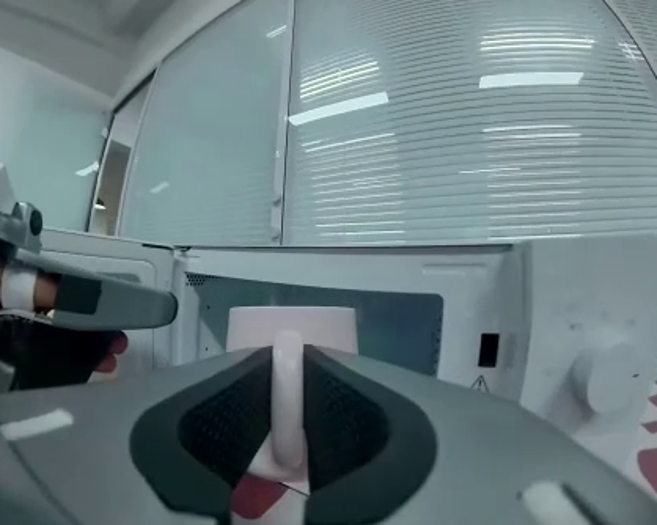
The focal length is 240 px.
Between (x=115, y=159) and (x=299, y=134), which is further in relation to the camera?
(x=115, y=159)

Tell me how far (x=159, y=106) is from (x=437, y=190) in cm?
156.9

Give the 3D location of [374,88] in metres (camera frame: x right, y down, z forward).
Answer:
(0.132, -0.443, 0.520)

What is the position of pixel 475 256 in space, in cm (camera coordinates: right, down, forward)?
(11.1, -0.2, 16.9)

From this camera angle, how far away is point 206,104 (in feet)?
2.65

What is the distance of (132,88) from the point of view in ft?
4.38

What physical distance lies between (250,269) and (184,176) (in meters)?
0.84

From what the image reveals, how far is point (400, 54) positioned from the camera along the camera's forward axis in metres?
0.50

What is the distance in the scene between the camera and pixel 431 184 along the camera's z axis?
466 mm

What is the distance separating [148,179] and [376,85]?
3.774ft

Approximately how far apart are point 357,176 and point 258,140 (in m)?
0.36

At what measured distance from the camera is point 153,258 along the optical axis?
0.810 feet

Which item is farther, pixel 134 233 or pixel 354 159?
pixel 134 233

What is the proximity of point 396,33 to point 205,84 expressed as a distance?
2.885 feet

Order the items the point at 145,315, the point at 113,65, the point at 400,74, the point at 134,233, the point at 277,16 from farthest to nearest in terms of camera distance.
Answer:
the point at 113,65 > the point at 134,233 > the point at 277,16 > the point at 400,74 > the point at 145,315

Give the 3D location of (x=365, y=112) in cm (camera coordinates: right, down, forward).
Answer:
(10.1, -37.1, 52.6)

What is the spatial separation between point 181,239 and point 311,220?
1.854ft

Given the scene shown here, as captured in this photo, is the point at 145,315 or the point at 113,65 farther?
the point at 113,65

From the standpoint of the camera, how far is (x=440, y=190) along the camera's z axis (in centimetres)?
45.8

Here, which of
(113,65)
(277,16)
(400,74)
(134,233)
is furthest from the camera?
(113,65)

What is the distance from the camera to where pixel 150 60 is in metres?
1.24

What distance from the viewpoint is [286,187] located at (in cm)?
57.9

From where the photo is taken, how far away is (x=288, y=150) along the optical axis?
23.19 inches
